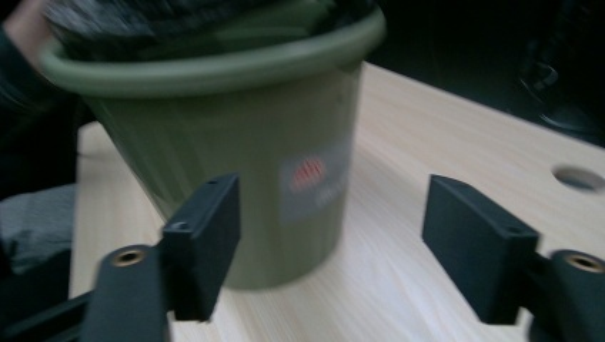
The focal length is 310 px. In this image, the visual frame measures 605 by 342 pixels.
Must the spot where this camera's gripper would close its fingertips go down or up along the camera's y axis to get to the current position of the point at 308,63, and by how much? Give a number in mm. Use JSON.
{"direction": "up", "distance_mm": 60}

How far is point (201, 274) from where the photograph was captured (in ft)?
0.23

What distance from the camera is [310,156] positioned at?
0.642 feet

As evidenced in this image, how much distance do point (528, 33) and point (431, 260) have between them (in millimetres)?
1467

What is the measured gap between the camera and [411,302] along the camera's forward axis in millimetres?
250

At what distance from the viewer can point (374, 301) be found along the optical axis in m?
0.25

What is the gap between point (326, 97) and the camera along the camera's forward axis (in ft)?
0.58

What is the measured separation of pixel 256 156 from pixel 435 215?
0.11 m

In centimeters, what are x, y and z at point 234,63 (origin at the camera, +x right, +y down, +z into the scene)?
(-2.9, -4.8, 13.7)

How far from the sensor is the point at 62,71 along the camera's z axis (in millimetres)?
150

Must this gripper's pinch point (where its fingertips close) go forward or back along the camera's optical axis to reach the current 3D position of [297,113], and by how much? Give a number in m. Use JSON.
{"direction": "forward", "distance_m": 0.058}

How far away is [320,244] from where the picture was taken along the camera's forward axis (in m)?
0.26

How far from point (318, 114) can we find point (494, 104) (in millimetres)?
1648

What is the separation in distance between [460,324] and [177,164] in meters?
0.23

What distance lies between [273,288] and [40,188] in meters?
1.44

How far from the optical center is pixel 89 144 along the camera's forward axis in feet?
1.65

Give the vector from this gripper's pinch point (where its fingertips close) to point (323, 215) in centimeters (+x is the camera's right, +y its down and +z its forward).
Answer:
(0.8, 2.6, 12.9)

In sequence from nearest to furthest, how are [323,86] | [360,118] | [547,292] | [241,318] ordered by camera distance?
[547,292], [323,86], [241,318], [360,118]

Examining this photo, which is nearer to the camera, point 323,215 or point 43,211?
point 323,215

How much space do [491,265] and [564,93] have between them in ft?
7.33

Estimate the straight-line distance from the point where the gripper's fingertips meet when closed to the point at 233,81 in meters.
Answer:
0.07

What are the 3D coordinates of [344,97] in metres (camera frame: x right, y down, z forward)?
(0.027, -0.046, 0.190)

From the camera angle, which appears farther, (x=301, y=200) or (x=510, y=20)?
(x=510, y=20)

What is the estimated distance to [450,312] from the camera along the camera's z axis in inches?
9.49

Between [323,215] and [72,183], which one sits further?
[72,183]

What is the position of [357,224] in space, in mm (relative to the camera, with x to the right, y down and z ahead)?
(58, 54, 322)

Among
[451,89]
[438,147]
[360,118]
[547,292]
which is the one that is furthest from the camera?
[451,89]
